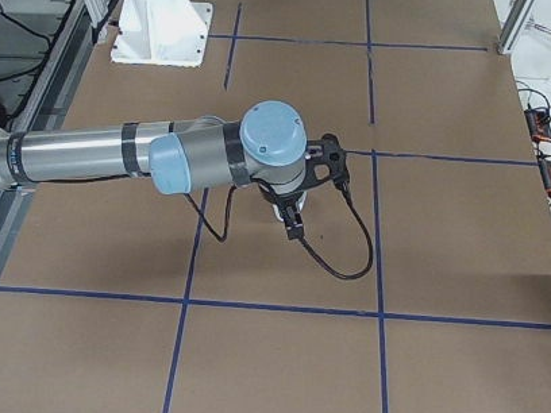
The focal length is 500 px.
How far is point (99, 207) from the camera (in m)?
1.152
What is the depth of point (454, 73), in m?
1.400
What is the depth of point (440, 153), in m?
1.241
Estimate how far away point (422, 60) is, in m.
1.432
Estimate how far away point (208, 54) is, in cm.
144.2
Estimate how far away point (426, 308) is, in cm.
101.5
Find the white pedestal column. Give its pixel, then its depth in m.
(157, 23), 1.370 m
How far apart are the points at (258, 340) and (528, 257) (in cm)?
61.1
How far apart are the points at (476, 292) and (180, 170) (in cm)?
73.3
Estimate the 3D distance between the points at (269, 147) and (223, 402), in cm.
58.0
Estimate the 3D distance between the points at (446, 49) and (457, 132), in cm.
31.3
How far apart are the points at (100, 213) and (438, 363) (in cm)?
79.0
